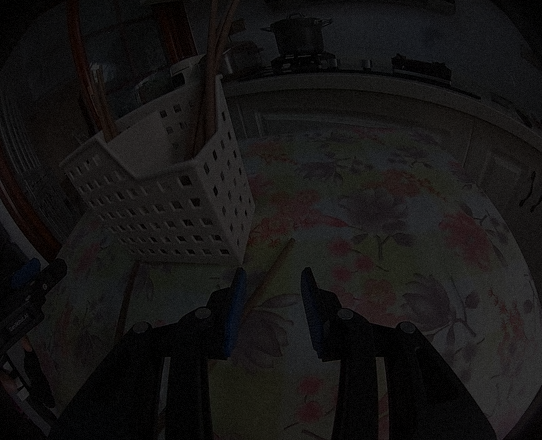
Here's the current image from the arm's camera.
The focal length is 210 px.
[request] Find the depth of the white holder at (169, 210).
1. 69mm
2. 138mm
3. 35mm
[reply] 2
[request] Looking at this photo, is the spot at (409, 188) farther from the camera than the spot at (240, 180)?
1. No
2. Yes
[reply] 2
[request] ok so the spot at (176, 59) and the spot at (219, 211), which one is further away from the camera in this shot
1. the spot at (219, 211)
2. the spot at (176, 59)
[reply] 2
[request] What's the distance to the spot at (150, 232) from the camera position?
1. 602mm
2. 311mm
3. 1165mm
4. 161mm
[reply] 4
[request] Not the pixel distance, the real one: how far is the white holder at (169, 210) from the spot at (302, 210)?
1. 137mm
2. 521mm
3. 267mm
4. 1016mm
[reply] 1
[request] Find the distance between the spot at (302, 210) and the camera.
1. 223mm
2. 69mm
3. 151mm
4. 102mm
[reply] 1
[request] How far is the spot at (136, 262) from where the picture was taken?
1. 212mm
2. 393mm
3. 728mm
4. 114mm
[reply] 1
